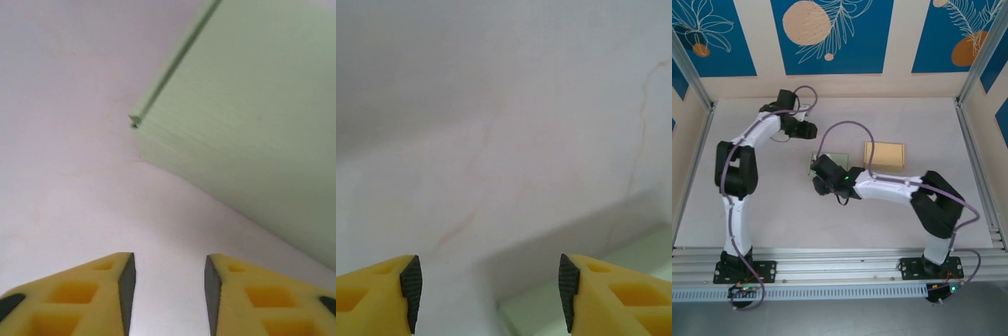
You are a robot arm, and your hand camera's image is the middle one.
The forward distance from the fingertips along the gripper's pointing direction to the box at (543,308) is 0.040 m.
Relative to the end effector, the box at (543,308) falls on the right.
